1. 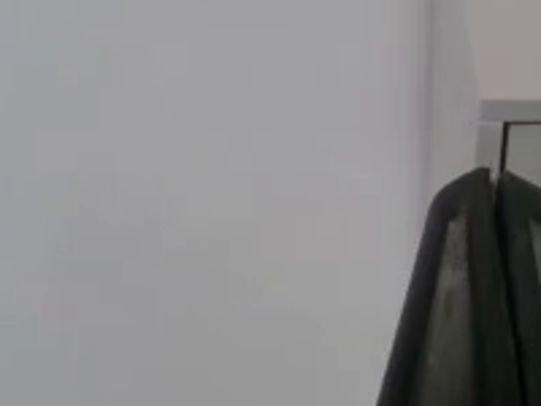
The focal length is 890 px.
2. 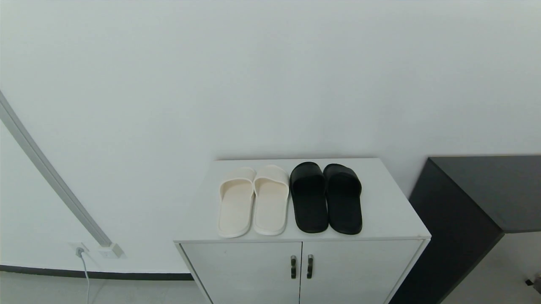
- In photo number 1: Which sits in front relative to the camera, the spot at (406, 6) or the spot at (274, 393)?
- The spot at (406, 6).
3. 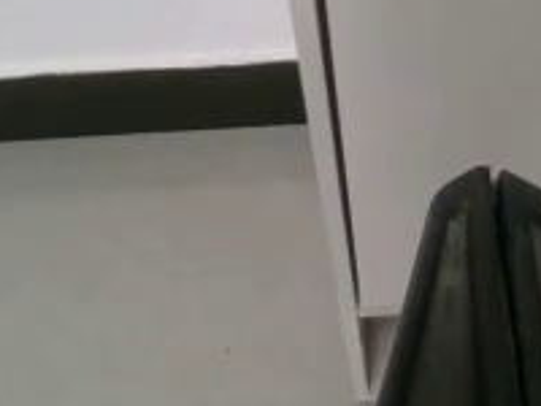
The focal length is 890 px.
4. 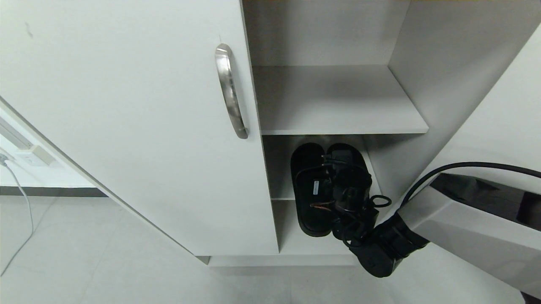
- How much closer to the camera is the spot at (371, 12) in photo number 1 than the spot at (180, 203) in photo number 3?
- 12.5 centimeters.
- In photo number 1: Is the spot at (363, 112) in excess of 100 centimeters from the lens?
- No.
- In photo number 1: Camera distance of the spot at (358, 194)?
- 76.7 centimeters.
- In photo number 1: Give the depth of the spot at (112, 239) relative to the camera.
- 82.3 centimeters.
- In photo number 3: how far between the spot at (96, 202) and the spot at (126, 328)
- 12.8 centimeters.
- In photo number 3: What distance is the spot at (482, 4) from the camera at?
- 35.4 centimeters.
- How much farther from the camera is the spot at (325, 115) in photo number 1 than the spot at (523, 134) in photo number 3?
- 31.0 centimeters.
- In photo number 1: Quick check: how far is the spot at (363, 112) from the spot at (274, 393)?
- 35.9 centimeters.
